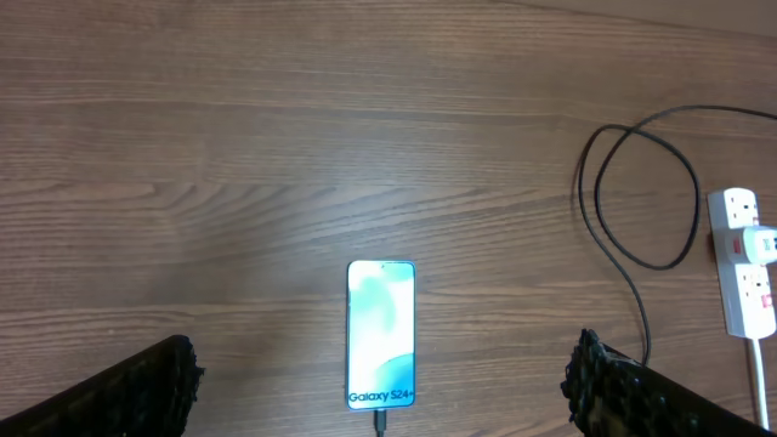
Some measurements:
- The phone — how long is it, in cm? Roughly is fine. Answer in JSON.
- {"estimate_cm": 16}
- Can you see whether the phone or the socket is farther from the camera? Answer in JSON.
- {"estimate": "socket"}
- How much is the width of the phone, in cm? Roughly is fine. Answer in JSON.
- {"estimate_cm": 8}
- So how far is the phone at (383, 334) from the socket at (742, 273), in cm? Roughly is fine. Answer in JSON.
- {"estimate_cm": 51}
